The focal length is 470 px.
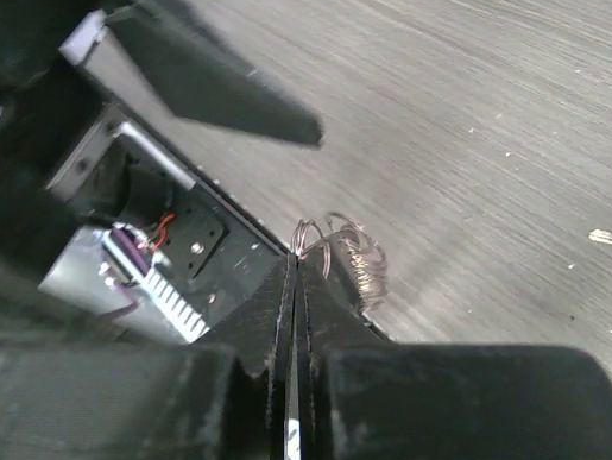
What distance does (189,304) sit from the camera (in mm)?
467

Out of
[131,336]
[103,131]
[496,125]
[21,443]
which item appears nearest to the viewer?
[21,443]

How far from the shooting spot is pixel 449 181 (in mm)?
372

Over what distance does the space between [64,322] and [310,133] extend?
0.332ft

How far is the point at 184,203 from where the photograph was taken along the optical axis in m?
0.480

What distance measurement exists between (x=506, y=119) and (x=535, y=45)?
0.061m

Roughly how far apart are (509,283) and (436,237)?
0.063 m

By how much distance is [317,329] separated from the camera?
0.294ft

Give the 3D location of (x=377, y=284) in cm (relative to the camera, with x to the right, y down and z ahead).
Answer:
(5.9, 4.5, 38.5)

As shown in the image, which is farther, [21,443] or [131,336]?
[131,336]

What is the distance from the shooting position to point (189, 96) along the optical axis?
0.180 metres

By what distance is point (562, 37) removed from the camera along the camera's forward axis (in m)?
0.347

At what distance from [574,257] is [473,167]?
97 mm

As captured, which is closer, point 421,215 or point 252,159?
point 421,215

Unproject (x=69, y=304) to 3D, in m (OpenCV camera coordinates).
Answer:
(-0.063, 0.020, 0.123)

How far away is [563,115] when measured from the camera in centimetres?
34.1

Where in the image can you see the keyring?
(368, 273)

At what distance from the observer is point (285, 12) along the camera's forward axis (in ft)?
1.526
